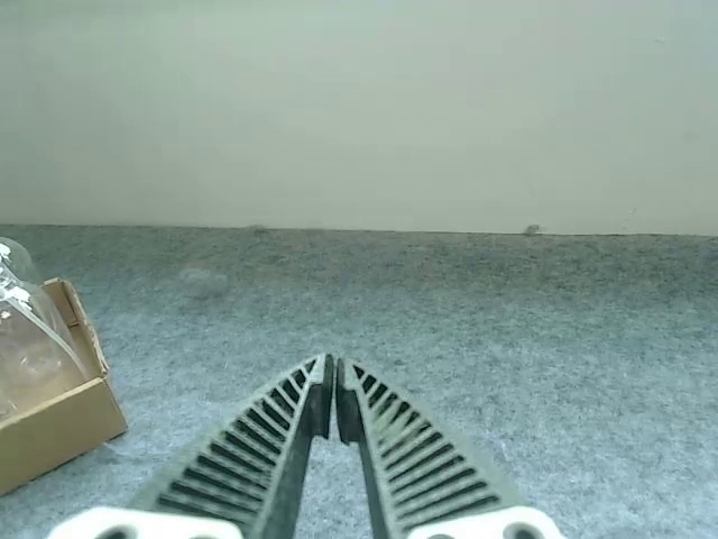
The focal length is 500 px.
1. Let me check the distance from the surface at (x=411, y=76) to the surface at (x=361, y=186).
108 mm.
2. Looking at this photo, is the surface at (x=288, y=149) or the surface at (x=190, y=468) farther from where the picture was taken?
The surface at (x=288, y=149).
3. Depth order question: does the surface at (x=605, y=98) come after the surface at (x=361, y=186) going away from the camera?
No.
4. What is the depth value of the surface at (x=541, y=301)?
363 mm.
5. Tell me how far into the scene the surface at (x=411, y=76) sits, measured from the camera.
410 mm.
